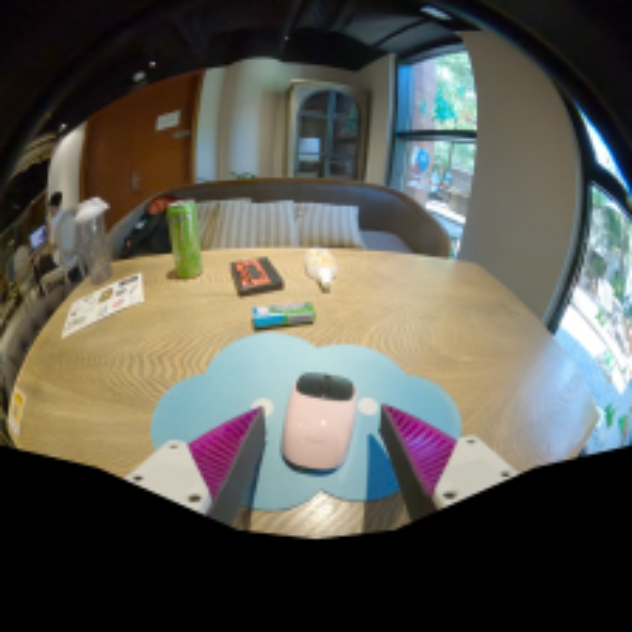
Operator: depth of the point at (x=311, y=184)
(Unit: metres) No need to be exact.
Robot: Close to 1.3 m.
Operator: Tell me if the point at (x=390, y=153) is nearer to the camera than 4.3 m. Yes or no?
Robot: Yes.
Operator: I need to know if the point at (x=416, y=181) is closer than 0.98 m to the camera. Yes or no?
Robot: No.
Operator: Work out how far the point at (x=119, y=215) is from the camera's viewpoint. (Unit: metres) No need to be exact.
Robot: Roughly 2.2 m.
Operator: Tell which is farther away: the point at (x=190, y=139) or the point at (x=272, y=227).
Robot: It would be the point at (x=190, y=139).
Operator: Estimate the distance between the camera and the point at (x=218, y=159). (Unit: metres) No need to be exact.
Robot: About 2.2 m from the camera.
